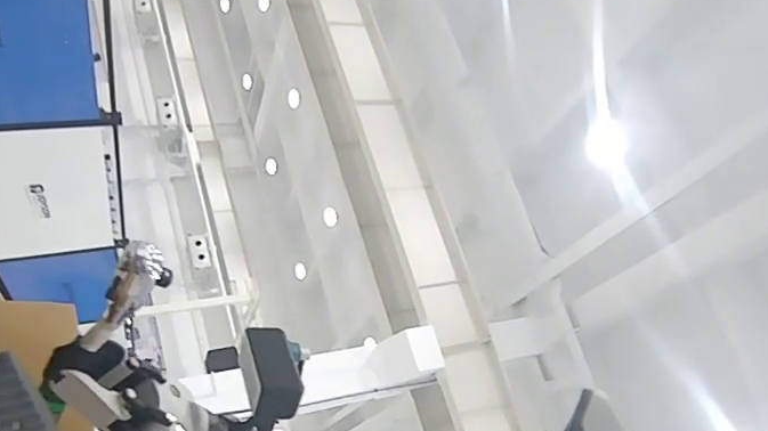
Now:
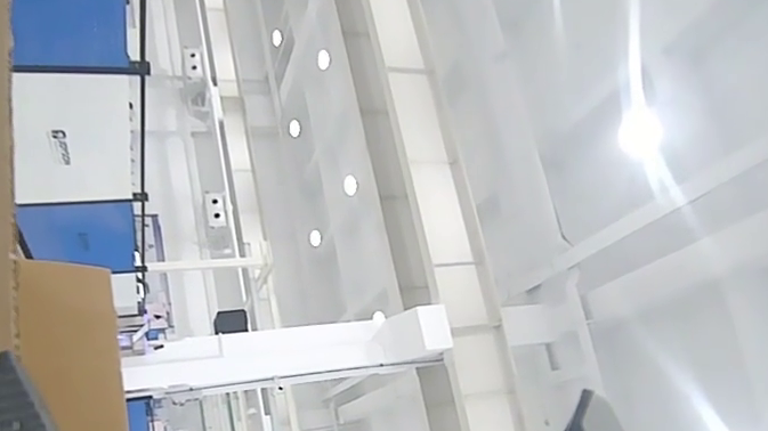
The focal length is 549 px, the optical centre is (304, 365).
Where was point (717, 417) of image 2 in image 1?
[712, 414]
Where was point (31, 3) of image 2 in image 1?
[3, 65]
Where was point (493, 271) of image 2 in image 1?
[477, 289]
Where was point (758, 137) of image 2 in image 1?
[720, 136]
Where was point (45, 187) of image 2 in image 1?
[26, 240]
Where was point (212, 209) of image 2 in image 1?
[196, 251]
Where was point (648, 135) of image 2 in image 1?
[613, 144]
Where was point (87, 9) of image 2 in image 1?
[58, 67]
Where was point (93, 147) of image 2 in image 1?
[71, 199]
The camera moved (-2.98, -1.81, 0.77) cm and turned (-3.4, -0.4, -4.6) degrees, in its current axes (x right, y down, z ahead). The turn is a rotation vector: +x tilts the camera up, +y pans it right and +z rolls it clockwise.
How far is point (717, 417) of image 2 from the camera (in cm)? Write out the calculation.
Same point in image 1: (712, 414)
Lens distortion: too large to triangulate
Depth ~ 375.3 cm
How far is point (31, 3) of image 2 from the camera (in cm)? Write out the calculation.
Same point in image 1: (3, 65)
Lens distortion: too large to triangulate
Depth ~ 238.8 cm
